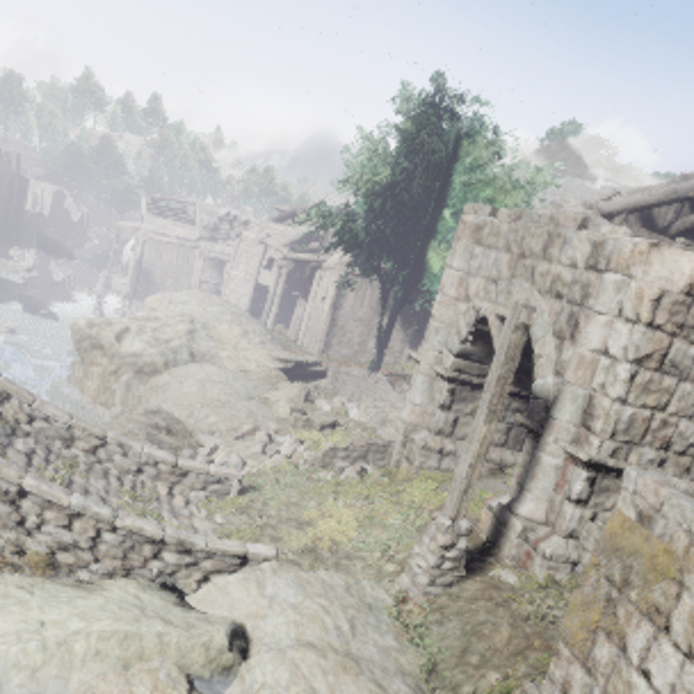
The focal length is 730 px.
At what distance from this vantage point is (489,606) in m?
10.9

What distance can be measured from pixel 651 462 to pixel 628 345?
85.6 inches

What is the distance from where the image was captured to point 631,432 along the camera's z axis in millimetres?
11869

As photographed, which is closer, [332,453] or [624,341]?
[624,341]

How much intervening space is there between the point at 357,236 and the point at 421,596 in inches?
879

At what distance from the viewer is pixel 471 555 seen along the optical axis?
12.6 meters

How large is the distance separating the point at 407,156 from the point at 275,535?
22.2 metres

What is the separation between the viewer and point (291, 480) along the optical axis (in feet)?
54.4

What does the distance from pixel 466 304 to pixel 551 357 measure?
13.1ft

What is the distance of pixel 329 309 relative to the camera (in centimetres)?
4166

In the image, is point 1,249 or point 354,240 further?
point 1,249

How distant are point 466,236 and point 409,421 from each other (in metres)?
4.45

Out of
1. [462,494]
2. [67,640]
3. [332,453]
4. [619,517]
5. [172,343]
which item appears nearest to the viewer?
[619,517]

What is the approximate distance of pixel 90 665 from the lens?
8920mm

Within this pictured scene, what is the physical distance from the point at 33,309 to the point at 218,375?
30851 mm

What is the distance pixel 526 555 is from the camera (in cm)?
1223

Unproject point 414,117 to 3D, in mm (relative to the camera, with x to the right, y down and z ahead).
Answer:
(2861, -9016, 32067)

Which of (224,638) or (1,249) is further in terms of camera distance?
(1,249)

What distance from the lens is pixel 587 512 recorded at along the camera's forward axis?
1198 centimetres

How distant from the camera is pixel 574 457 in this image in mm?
12018

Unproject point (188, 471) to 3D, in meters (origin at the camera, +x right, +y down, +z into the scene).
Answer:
(-3.29, 2.66, 15.30)

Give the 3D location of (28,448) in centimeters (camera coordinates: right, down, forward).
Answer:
(-570, 191, 1347)

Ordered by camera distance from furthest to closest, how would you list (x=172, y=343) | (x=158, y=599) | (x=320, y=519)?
(x=172, y=343)
(x=320, y=519)
(x=158, y=599)
